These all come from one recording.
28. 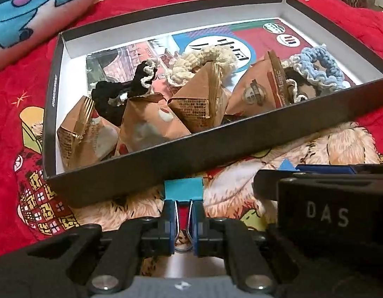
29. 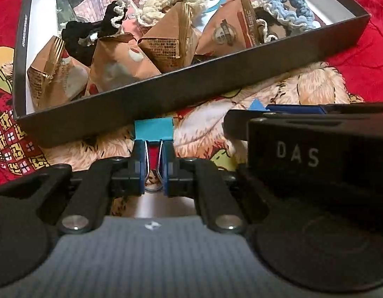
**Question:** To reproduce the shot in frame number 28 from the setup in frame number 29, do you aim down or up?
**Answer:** Up

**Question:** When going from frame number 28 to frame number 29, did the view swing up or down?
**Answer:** Down

